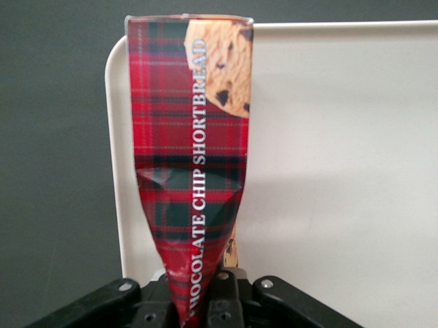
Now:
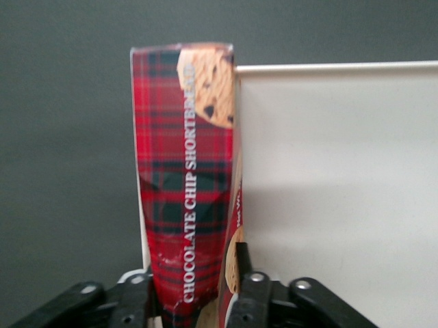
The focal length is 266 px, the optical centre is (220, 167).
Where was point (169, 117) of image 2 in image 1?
moved
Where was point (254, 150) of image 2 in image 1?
hidden
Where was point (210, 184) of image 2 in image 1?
moved
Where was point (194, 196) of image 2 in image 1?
moved
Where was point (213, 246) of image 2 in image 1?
moved
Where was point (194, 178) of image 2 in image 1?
moved
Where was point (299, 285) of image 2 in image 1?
on the gripper
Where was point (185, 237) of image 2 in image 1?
moved
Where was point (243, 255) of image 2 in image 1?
on the gripper
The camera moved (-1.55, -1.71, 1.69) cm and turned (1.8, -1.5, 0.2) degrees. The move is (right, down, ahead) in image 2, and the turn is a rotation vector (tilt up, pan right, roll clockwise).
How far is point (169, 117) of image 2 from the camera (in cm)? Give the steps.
In image 1: it moved, so can't triangulate
Depth ≈ 9.7 cm
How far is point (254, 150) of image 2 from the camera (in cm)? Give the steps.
In image 1: hidden, so can't triangulate
Depth ≈ 18.6 cm
